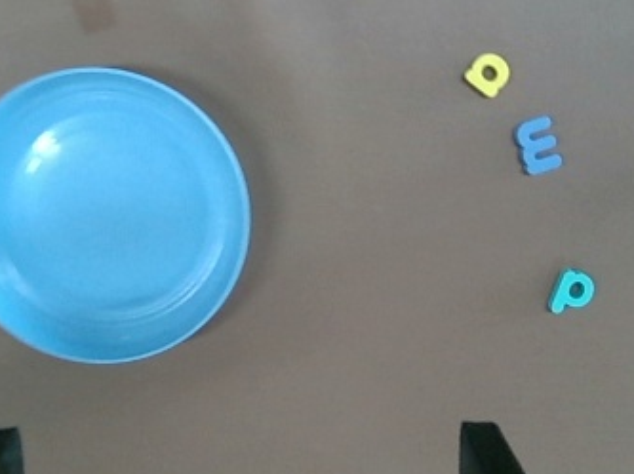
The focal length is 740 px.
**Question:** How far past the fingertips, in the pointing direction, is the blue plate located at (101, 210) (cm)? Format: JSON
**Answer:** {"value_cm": 34}

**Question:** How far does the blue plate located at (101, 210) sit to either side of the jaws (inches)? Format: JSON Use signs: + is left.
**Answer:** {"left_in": 5}

